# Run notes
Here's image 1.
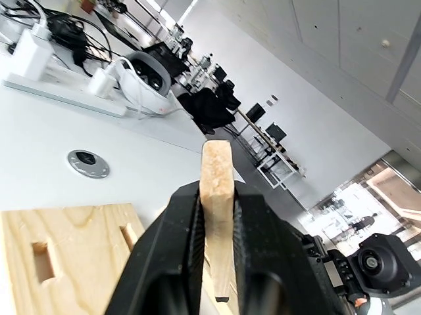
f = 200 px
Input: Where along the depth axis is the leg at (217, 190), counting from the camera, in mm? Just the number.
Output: 78
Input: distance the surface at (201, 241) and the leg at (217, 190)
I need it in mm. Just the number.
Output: 21
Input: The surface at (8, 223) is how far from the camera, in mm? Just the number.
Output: 163
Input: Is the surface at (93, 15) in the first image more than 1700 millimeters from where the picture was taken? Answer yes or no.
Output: No
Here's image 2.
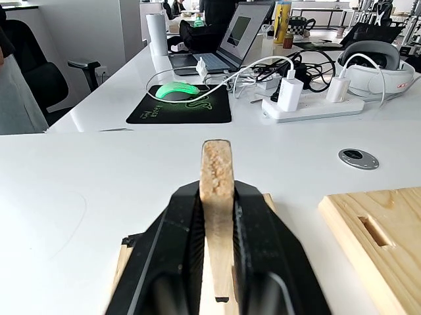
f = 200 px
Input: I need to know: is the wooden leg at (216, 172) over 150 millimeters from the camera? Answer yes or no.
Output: No
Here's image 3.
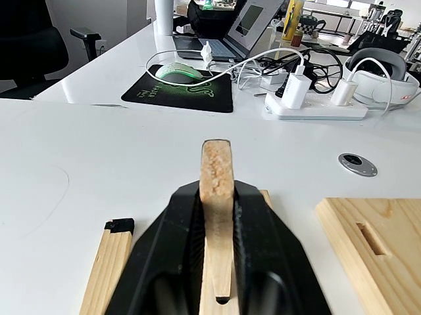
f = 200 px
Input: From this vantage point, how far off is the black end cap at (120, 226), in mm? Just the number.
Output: 189
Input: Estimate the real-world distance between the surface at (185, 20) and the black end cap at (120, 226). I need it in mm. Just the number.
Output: 1115
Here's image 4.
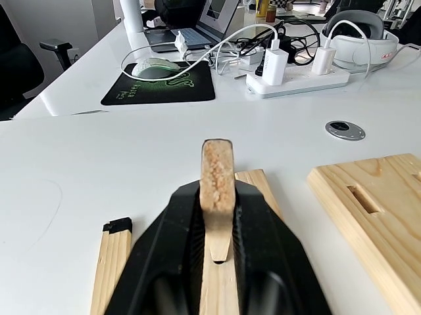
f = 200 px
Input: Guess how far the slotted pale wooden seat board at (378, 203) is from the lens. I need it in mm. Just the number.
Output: 190
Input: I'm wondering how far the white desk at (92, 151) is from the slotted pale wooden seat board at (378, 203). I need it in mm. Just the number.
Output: 353
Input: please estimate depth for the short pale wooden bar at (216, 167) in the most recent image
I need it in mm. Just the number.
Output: 83
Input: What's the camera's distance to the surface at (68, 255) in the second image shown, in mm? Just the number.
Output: 206
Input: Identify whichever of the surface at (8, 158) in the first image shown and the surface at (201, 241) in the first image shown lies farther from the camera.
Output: surface at (8, 158) in the first image shown
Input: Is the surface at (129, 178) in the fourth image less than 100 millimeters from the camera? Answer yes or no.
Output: No
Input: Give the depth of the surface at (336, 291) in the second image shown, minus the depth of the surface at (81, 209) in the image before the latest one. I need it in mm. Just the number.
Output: -33
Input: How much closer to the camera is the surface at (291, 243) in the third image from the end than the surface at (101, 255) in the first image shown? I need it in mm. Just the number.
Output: 138
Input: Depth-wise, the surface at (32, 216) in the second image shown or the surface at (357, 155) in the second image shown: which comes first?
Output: surface at (32, 216) in the second image shown
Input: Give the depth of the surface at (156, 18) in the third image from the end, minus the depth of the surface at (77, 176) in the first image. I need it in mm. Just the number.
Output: 659
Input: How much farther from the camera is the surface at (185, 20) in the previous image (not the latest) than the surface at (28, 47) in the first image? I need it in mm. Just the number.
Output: 688
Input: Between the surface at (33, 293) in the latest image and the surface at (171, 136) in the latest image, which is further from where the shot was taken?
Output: surface at (171, 136) in the latest image
